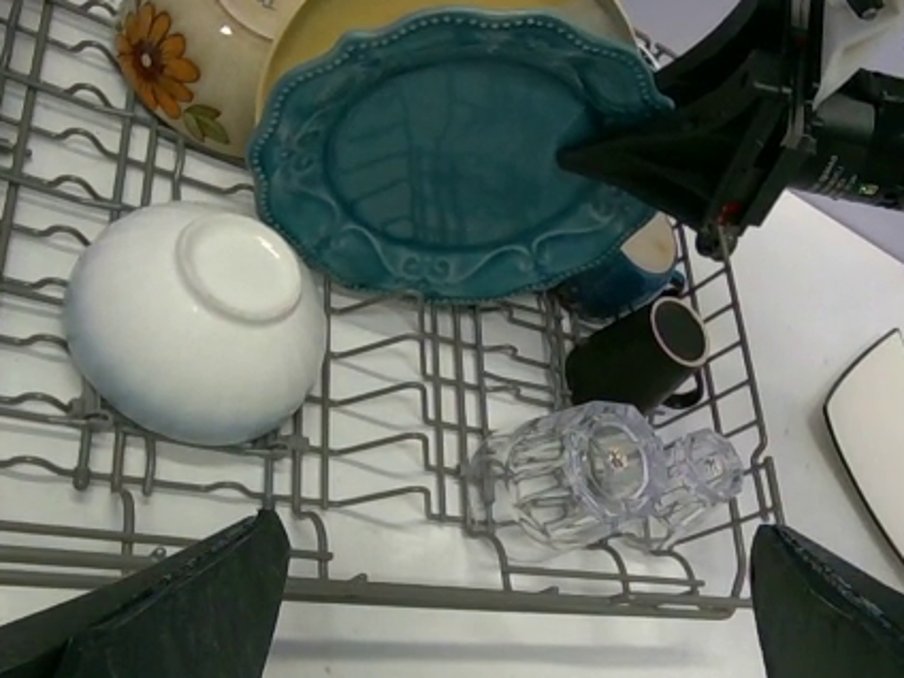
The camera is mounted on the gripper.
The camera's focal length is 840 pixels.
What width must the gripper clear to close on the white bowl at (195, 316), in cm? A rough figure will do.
roughly 11 cm

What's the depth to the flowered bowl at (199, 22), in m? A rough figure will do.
roughly 0.41 m

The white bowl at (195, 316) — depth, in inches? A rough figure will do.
roughly 14 in

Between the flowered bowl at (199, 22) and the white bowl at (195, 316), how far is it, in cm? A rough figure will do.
roughly 17 cm

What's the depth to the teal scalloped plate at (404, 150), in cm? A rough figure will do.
roughly 40 cm

